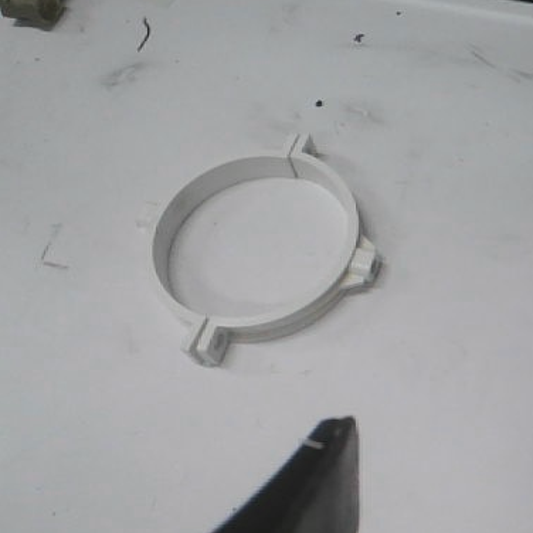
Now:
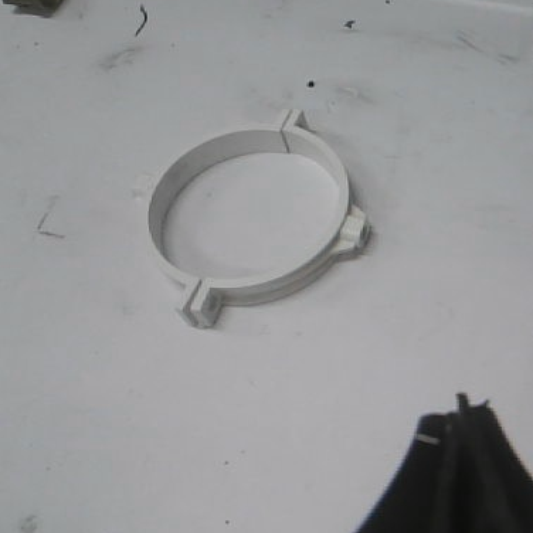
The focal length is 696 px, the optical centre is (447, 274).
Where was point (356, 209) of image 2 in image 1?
[366, 241]
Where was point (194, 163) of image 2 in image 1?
[200, 190]
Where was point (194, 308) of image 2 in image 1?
[200, 348]
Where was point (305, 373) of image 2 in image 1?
[314, 415]
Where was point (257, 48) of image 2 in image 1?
[263, 64]
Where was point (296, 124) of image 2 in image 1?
[304, 149]
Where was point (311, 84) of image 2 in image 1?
[319, 104]
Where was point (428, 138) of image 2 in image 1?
[440, 162]
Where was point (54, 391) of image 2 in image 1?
[59, 433]
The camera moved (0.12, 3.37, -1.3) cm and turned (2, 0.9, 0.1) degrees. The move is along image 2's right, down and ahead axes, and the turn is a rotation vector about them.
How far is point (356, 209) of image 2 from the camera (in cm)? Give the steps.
In image 1: (366, 241)
Lens distortion: small
Corrected for the turn = (366, 241) rotated by (-2, -0.9, -0.1) degrees = (355, 265)
Disparity in y = 265 - 209 = 56 px
Pixels from centre = 265 - 274 = -9 px
Depth = (focal length * move down - pixels from centre * move ahead) / disparity = (696 * 3.37 - (-9) * (-1.3)) / 56 = (2345.52 - 11.7) / 56 = 2333.82 / 56 = 41.7 cm
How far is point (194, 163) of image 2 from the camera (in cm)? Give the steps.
In image 1: (200, 190)
Lens distortion: small
Corrected for the turn = (200, 190) rotated by (-2, -0.9, -0.1) degrees = (188, 215)
Disparity in y = 215 - 163 = 52 px
Pixels from centre = 215 - 274 = -59 px
Depth = (focal length * move down - pixels from centre * move ahead) / disparity = (696 * 3.37 - (-59) * (-1.3)) / 52 = (2345.52 - 76.7) / 52 = 2268.82 / 52 = 43.6 cm
